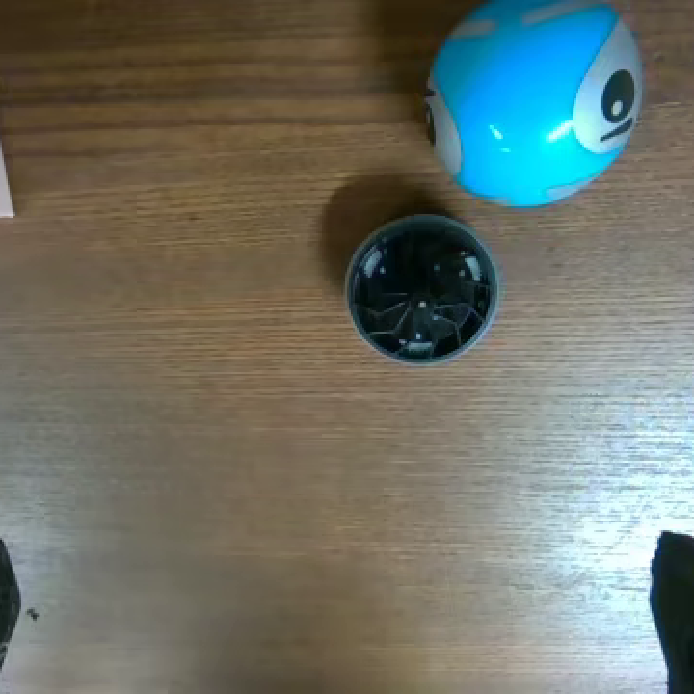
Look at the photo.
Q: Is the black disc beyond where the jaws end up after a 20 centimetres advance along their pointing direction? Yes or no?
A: No.
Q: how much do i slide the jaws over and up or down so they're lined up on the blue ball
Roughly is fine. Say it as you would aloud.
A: Right: six centimetres, up: six centimetres.
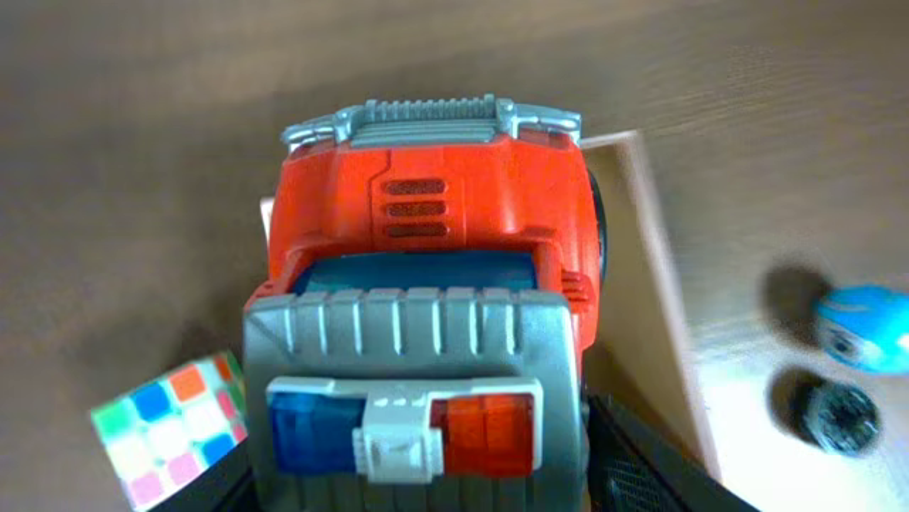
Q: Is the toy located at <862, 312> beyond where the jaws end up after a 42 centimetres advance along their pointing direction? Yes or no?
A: No.
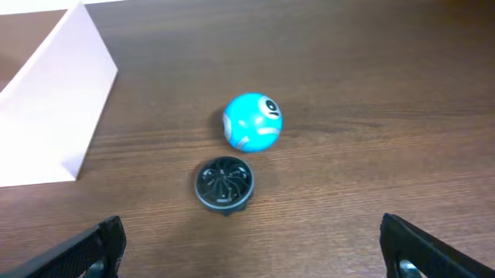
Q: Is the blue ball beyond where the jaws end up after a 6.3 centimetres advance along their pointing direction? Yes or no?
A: Yes.
